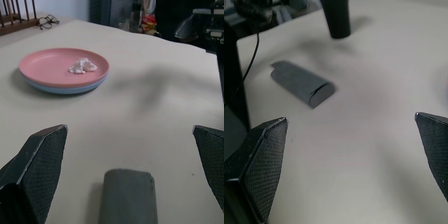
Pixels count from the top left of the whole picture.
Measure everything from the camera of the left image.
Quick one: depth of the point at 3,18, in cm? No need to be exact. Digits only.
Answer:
68
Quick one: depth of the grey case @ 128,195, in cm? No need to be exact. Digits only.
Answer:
18
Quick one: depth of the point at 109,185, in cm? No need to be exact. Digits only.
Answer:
19
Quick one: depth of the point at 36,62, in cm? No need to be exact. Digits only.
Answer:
43
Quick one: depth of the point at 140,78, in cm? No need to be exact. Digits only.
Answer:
45
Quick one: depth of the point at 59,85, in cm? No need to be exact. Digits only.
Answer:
33
